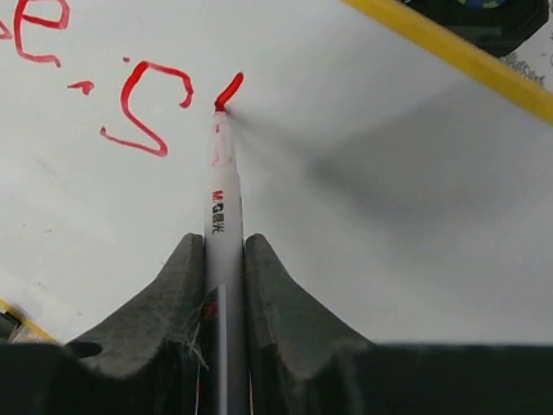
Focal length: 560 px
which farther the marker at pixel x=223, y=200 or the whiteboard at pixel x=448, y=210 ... The whiteboard
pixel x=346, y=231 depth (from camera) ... 19.3 cm
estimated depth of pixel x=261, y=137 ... 18.3 cm
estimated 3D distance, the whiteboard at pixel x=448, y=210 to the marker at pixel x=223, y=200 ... 7.2 cm
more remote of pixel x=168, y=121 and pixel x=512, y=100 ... Pixel x=168, y=121
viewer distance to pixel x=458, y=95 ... 15.1 cm
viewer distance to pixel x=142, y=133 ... 20.3 cm
